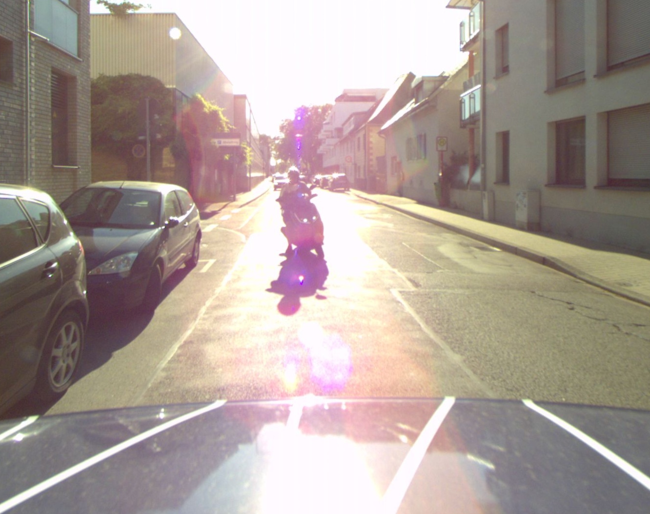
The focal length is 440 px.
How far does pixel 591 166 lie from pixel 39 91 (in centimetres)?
1145

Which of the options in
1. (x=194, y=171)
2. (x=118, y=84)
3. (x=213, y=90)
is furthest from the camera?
(x=213, y=90)

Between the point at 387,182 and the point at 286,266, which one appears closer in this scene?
the point at 286,266

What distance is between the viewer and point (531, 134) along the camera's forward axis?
1163 cm

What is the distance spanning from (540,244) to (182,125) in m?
16.5

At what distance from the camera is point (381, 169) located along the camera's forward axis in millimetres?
36259

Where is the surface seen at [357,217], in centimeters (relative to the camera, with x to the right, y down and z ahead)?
(135, -175, 1927)

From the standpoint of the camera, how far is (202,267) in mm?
8439

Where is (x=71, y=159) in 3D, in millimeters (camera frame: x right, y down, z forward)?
(-6243, -2372, 10304)

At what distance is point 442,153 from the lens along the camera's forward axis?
19.2 metres

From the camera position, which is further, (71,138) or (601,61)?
(71,138)

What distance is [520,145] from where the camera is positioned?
12.2 m

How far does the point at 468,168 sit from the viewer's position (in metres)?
18.0

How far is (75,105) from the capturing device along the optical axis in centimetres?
1011

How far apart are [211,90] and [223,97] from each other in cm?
438

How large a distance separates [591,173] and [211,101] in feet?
75.0

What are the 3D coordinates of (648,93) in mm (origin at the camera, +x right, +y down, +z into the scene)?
(5743, -2921, 7873)

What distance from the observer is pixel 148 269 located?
16.4 feet

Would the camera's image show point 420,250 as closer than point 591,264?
No

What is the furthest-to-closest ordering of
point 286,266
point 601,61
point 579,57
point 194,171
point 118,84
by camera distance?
point 194,171, point 118,84, point 579,57, point 601,61, point 286,266

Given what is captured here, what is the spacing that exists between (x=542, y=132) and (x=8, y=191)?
1187 cm

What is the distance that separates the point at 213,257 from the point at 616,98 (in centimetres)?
865

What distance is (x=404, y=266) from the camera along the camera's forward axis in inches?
362
